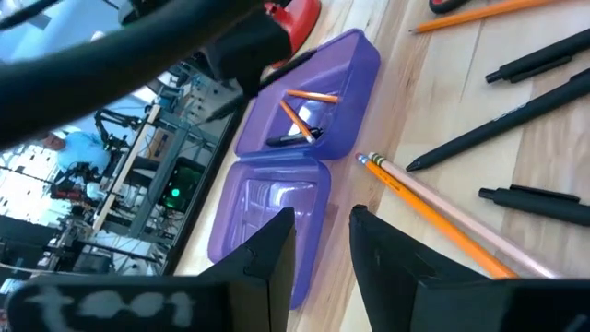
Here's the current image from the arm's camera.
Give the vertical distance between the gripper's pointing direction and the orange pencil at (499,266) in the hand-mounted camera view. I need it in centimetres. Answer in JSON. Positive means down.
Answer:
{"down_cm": 4.5}
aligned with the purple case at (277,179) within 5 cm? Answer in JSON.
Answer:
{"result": false}
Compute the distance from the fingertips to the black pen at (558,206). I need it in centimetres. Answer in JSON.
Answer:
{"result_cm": 12.0}
